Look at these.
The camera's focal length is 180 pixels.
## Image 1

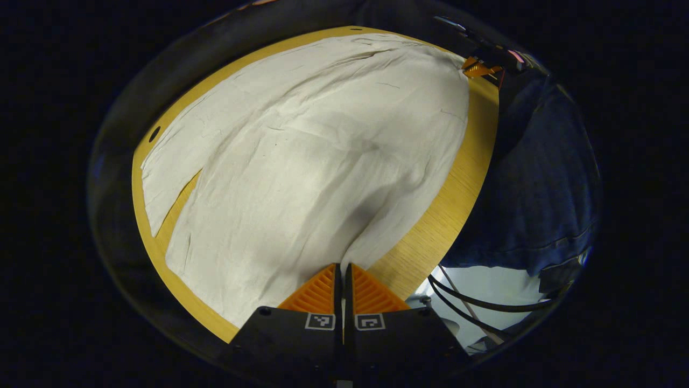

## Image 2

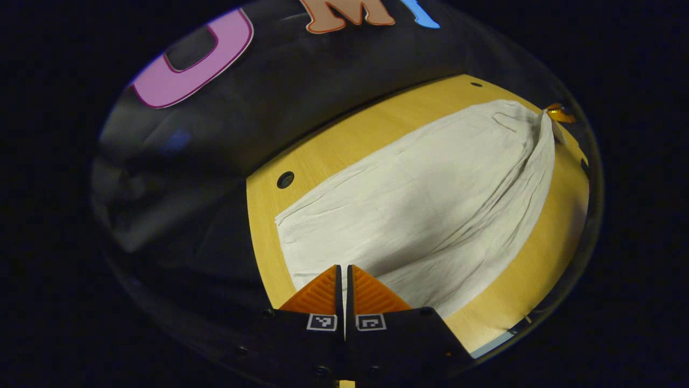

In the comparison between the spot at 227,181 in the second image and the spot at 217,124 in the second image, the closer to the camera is the spot at 217,124 in the second image.
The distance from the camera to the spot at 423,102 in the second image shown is 421 mm.
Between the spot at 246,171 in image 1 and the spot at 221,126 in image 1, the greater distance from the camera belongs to the spot at 221,126 in image 1.
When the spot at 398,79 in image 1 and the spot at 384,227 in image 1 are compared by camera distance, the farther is the spot at 398,79 in image 1.
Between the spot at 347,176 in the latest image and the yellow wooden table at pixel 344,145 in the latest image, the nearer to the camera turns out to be the spot at 347,176 in the latest image.
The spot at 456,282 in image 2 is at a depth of 165 mm.
